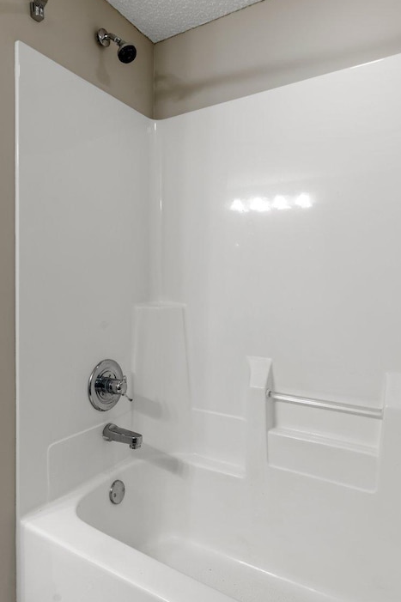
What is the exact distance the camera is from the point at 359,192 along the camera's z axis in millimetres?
1488

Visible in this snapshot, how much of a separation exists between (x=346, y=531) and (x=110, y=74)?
1969 mm

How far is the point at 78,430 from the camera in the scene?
4.89 feet

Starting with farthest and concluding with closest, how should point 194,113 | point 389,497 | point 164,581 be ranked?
1. point 194,113
2. point 389,497
3. point 164,581

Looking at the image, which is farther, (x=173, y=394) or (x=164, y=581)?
(x=173, y=394)

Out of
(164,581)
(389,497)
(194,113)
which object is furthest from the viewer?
(194,113)

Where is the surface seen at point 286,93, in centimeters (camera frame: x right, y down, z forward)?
(33, -82, 161)

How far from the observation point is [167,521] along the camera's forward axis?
5.65ft

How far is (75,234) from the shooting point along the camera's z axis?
1473 millimetres

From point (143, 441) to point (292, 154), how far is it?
4.50ft

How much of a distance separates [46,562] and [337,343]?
3.89 feet

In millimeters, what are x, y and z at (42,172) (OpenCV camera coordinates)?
(-537, -437, 1331)

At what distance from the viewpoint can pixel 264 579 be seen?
1529 mm

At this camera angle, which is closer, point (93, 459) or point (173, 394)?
point (93, 459)

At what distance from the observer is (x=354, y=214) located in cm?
149

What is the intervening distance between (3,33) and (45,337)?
97 cm

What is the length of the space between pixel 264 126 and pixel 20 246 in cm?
107

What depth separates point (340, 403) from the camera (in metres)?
1.51

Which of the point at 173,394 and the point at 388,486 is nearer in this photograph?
the point at 388,486

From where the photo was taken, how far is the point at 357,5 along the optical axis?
152cm

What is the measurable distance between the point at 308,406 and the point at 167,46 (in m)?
1.77

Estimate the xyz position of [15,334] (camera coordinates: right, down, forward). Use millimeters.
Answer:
(-590, 106, 1255)

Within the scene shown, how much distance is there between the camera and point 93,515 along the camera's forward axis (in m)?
1.45
